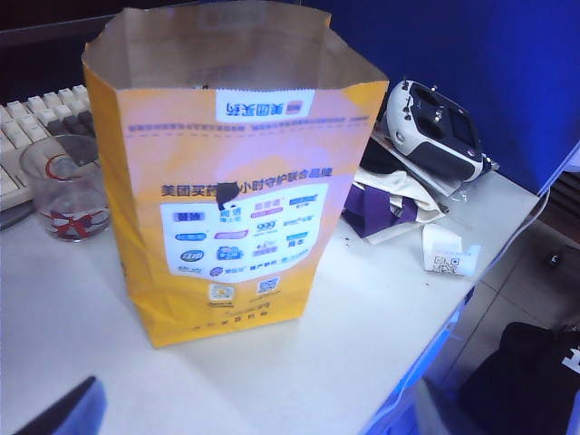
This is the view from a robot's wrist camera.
Question: Operator question: how far should I jog the arm left/right and up/down to center on the bag near (234, 109)?
Answer: left 2.5 cm; up 2.6 cm

Question: What forward advance puts the fingertips level with the bag near (234, 109)?
Answer: 14.8 cm

